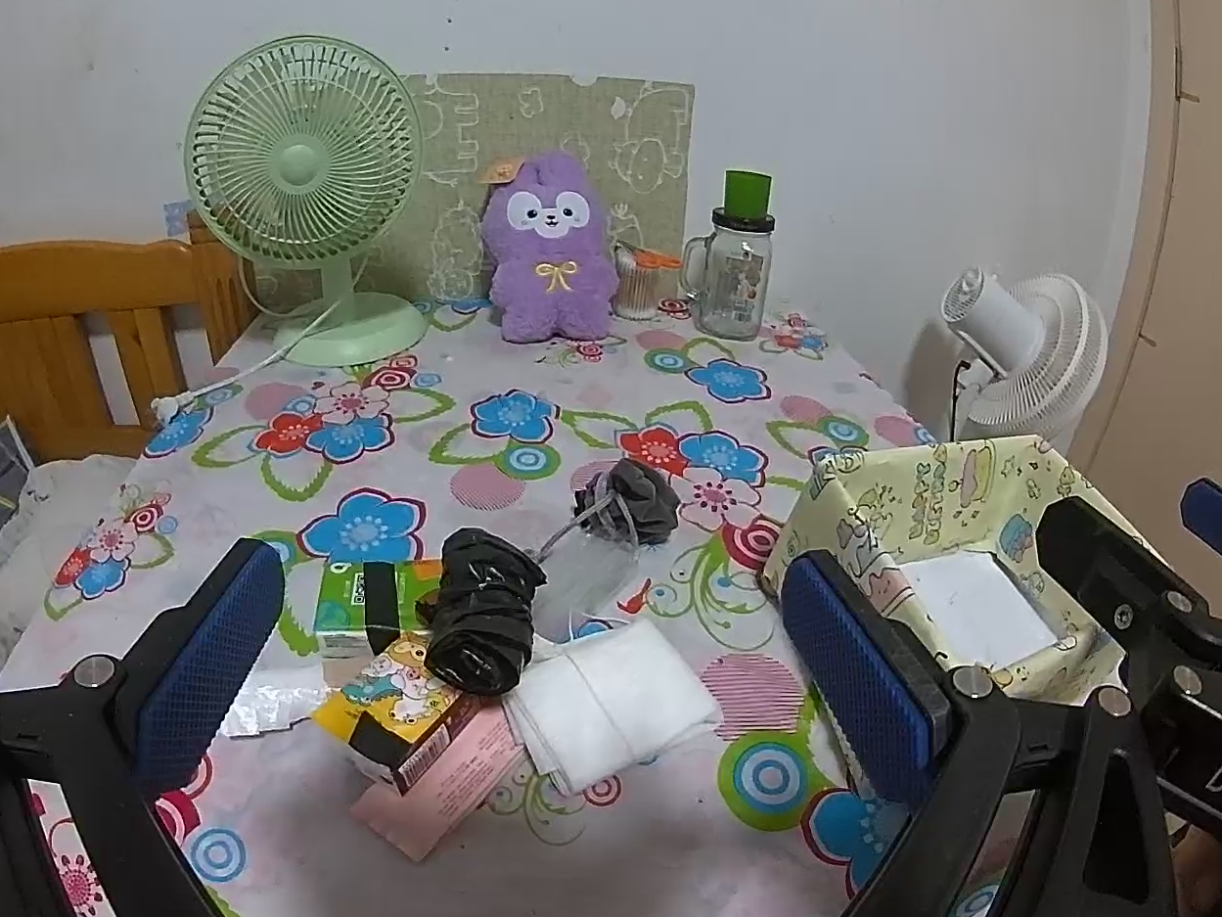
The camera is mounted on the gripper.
[request] Suppose a detector swapped the horizontal pixel positions of the purple plush toy seen at x=541, y=225 and the green lid seen at x=747, y=190, with x growing rightward. Would the x-value it gives the purple plush toy seen at x=541, y=225 be too small or too large?
[reply] Too large
[request] If I'm facing the camera, should I look to my right or left of the purple plush toy seen at x=541, y=225 to find the green lid seen at x=747, y=190?
[reply] Left
[request] A scan reads the image's pixels row by row starting from the bottom. Which does it reach first, the yellow cartoon tissue pack seen at x=394, y=715 or the purple plush toy seen at x=541, y=225?
[reply] The yellow cartoon tissue pack
[request] Suppose a sound pulse were emitted from the camera. Which would it hit sooner, the purple plush toy seen at x=541, y=225 or the pink packet seen at x=416, y=817?
[reply] The pink packet
